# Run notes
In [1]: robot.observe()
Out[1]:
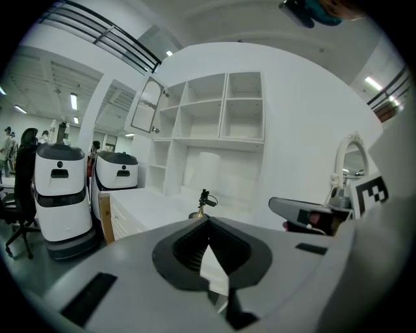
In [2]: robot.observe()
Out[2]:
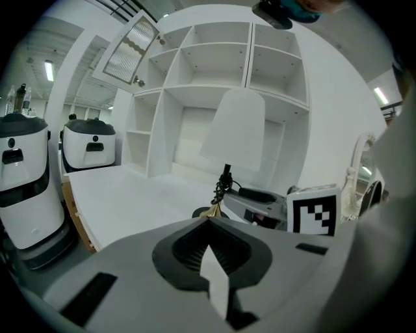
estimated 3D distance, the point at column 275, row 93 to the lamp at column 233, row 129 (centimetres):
33
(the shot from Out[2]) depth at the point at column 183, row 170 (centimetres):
69
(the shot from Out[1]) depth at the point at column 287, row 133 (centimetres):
68
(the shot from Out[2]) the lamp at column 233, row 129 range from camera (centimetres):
19
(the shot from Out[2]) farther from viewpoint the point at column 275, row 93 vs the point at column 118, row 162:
point at column 118, row 162
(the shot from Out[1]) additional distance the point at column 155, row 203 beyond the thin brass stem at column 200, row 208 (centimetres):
13
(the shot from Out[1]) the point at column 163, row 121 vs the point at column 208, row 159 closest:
point at column 208, row 159
